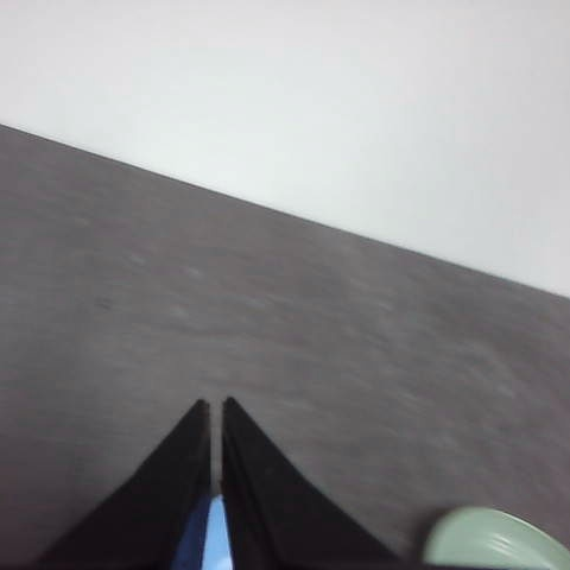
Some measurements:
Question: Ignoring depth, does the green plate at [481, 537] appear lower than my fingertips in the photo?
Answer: Yes

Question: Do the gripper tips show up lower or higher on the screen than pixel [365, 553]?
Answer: Higher

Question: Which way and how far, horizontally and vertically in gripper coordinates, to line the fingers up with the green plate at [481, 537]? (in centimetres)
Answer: Right by 22 cm and down by 29 cm

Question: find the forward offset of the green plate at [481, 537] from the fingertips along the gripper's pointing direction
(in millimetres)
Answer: Around 250 mm

